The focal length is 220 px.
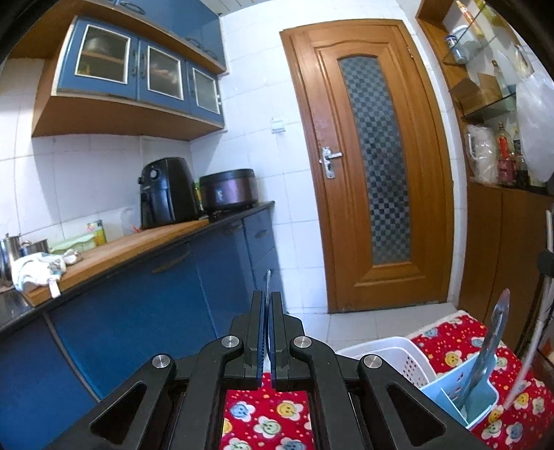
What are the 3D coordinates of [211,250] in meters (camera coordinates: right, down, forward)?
(-0.226, 0.086, 0.742)

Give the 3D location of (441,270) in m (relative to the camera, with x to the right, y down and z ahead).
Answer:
(1.059, 0.267, 1.126)

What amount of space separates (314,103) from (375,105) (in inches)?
13.89

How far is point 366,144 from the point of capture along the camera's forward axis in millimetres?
1137

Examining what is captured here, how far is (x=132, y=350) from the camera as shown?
368mm

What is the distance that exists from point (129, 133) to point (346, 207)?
125.6 cm

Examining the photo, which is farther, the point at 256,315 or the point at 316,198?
the point at 316,198

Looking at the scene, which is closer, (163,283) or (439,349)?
(439,349)

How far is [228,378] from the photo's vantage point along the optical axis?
63 mm

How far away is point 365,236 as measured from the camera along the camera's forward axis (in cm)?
123.5

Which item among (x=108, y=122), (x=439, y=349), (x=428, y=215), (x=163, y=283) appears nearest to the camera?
(x=439, y=349)

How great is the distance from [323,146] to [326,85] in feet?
1.261

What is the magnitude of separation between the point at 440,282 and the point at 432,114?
1.049 meters

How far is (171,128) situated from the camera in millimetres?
1067

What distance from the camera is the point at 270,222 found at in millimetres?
1370

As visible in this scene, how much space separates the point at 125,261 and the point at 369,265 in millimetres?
1252

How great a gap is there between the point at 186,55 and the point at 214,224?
1.009 m

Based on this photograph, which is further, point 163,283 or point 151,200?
point 151,200

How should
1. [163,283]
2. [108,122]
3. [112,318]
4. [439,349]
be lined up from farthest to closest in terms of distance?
[108,122]
[163,283]
[112,318]
[439,349]

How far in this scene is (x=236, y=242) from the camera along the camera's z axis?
0.920 metres

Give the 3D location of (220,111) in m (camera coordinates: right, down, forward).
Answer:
(-0.356, -0.742, 1.293)

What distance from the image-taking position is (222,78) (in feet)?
4.168

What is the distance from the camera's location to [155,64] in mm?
716
